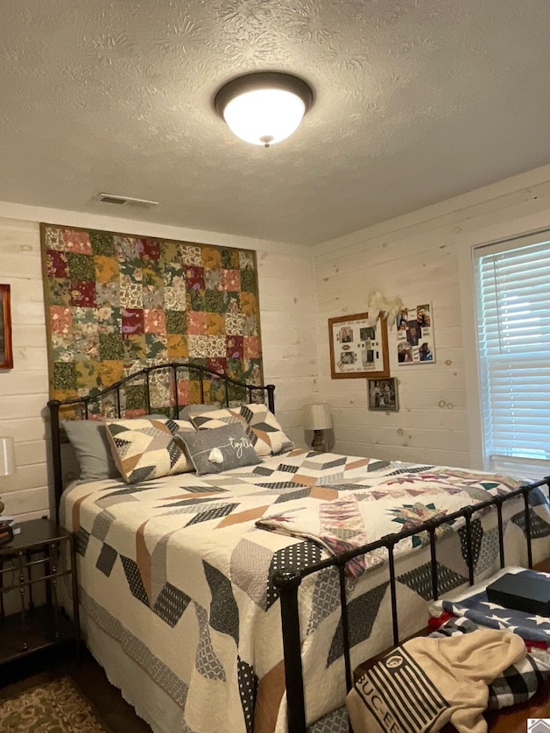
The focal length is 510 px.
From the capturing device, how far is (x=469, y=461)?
3178 millimetres

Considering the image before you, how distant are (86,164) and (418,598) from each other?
2.31 metres

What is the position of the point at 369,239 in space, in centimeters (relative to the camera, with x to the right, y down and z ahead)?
(69, -93, 375)

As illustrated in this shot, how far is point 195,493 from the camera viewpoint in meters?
2.31

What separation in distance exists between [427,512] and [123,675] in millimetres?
1370

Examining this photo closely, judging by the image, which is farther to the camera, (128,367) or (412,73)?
(128,367)

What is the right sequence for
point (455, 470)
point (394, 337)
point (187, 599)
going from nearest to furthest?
point (187, 599), point (455, 470), point (394, 337)

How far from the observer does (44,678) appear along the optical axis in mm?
2307

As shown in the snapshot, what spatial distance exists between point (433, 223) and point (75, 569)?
9.48ft

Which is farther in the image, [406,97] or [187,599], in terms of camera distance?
[406,97]

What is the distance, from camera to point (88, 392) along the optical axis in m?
3.09

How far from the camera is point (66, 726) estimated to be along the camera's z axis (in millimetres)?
1952

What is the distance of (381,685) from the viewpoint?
48.6 inches

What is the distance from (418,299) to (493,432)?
0.99m

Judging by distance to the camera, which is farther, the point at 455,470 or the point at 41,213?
the point at 41,213

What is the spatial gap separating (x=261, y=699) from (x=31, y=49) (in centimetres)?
199

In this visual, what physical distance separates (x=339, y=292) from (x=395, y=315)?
594 mm

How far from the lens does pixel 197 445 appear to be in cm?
282

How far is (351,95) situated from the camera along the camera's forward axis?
6.39 feet

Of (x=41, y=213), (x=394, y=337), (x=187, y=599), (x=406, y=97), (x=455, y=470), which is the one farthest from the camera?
(x=394, y=337)

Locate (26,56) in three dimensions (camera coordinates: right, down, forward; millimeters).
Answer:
(-779, -973, 1603)

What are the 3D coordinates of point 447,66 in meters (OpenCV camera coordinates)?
(0.61, -1.06, 1.80)

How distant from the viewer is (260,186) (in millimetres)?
2849
